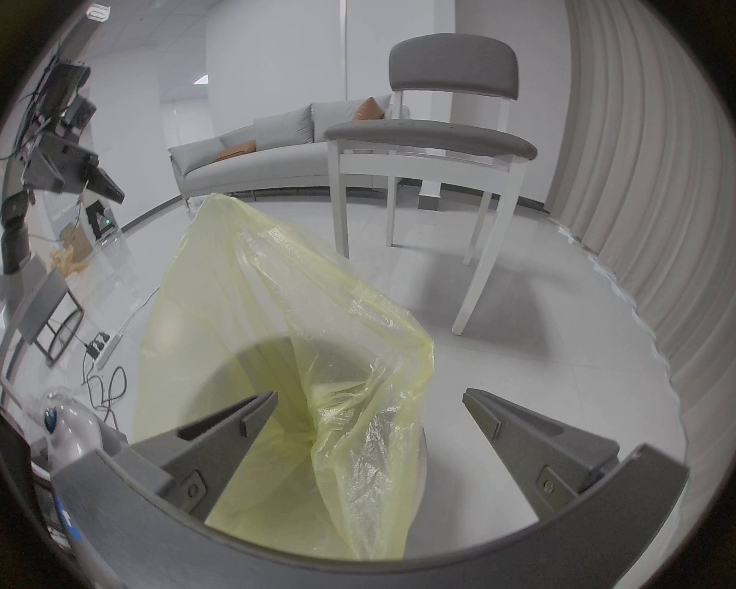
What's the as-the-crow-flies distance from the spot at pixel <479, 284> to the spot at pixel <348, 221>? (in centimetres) 86 cm
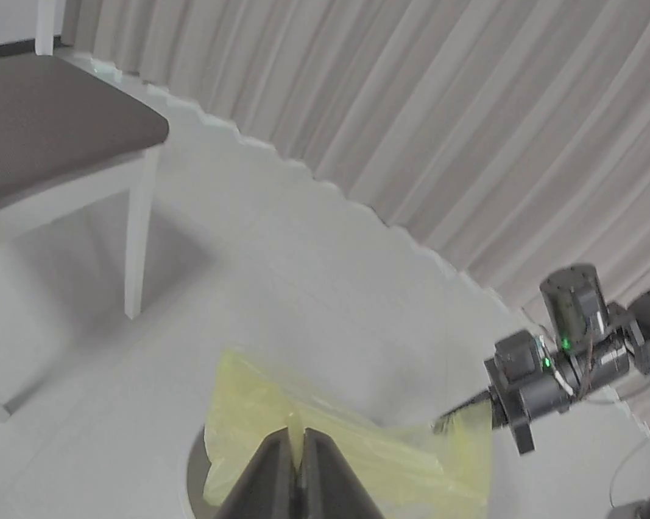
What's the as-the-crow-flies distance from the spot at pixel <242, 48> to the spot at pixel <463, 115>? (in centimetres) 98 cm
